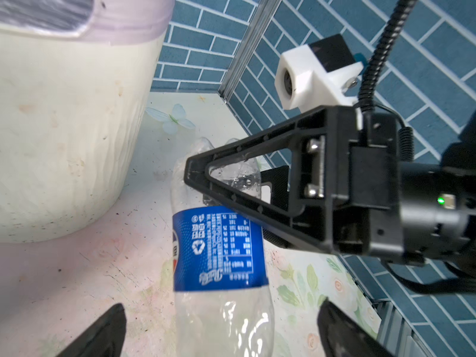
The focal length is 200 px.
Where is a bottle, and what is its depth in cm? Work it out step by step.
Pixel: (243, 329)
Opposite edges: (173, 250), (262, 246)
Span in pixels = √((262 − 173)² + (250 − 246)²) = 89 px
Physical span ≈ 5.0 cm
Distance from the camera = focal length × physical span ÷ span in pixels = 200 × 5.0 ÷ 89 = 11.2 cm
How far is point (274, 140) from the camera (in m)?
0.105
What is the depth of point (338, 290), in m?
0.447
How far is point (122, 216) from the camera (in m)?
0.310
